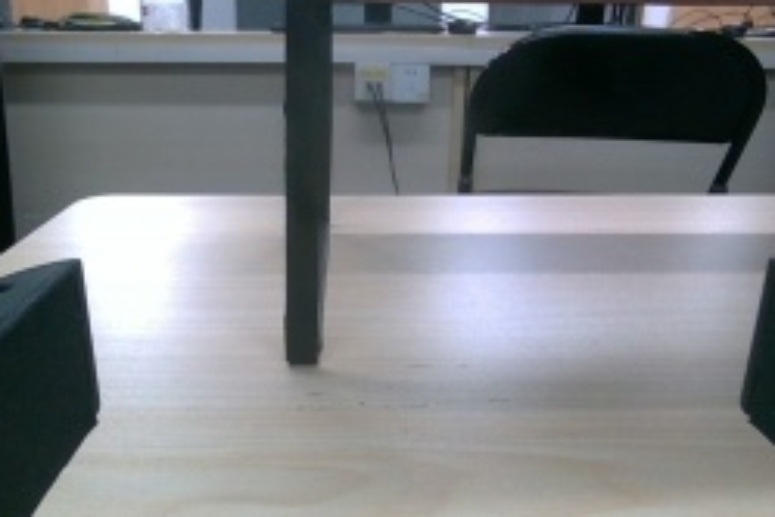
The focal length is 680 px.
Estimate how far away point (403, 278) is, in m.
0.37
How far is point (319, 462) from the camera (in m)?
0.22
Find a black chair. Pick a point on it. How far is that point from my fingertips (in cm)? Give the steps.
Where the fingertips would meet: pixel (413, 276), depth ≈ 11.2 cm
Black chair: pixel (617, 101), depth ≈ 99.6 cm
Ahead = object depth − fingertip depth = 99.6 − 11.2 = 88.4 cm
Right of the fingertips ≈ 38.7 cm
Down from the fingertips ≈ -20.6 cm
Distance = √(ahead² + right² + down²) = √(88.4² + 38.7² + (-20.6)²) = 98.7 cm
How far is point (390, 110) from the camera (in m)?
1.56
